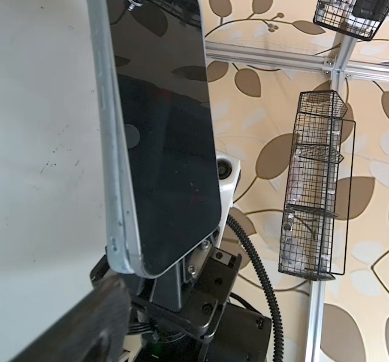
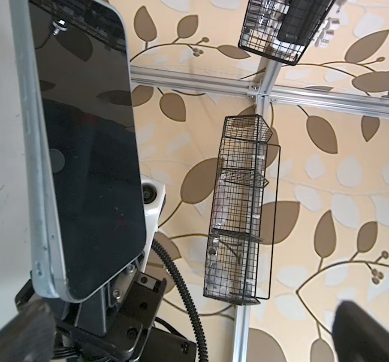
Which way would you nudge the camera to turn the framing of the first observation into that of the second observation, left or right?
Right.
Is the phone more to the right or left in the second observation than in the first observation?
Left.
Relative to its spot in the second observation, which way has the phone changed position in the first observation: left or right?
Right.
